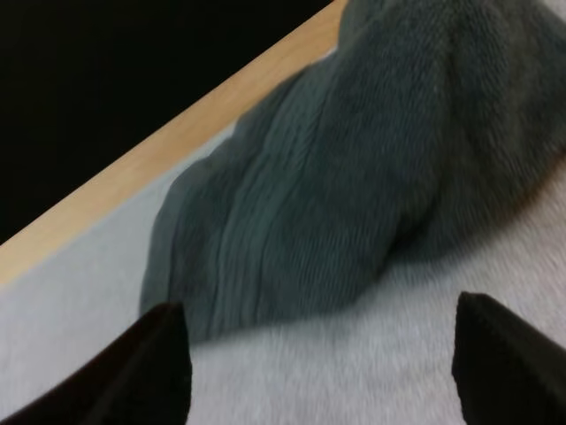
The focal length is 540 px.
[request] From the camera, how far is the surface at [428, 219] in cm?
[reply] 24.4
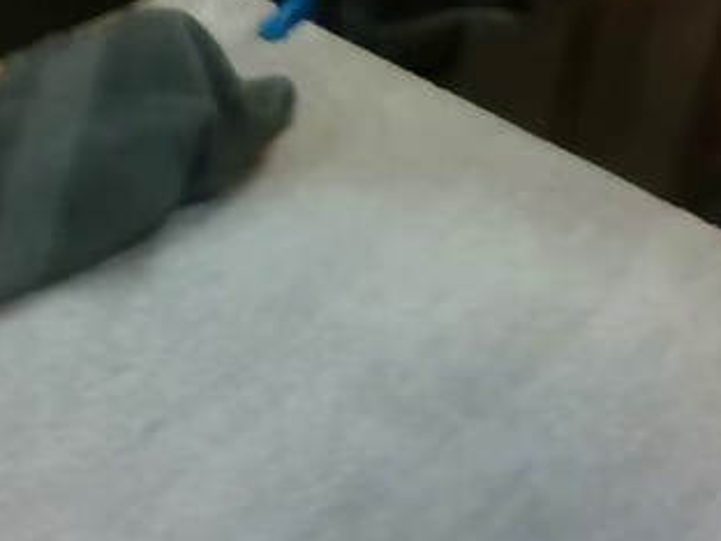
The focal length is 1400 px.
[request] From the camera, how far is the surface at [28, 421] in cm?
[reply] 48.7
